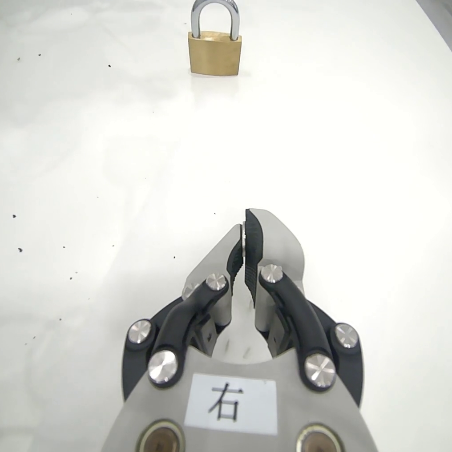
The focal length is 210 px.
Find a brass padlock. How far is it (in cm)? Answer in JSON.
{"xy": [214, 52], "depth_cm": 18.2}
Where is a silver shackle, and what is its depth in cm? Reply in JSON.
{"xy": [196, 32], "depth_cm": 17.3}
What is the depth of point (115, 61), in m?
0.191
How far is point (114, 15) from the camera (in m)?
0.208
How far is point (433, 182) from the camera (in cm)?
18.3
